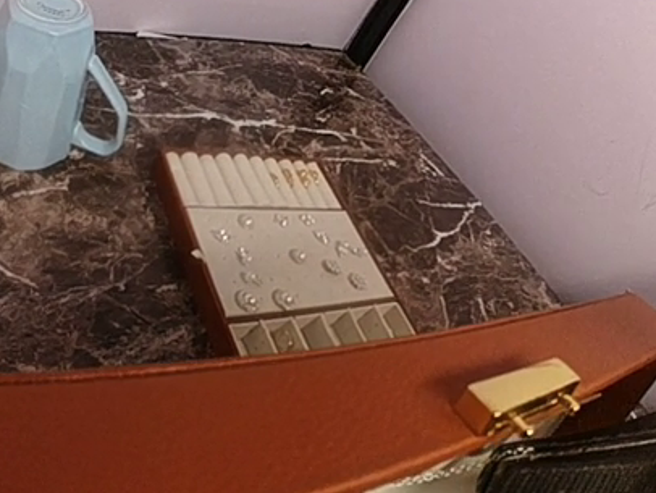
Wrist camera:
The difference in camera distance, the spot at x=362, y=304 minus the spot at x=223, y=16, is -21.6 cm.
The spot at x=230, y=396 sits 9.0 cm from the camera.
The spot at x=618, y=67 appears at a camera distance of 57.6 cm.
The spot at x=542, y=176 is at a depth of 67.4 cm.
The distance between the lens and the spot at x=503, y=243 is 62.4 cm.
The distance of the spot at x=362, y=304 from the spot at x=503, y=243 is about 28.6 cm.
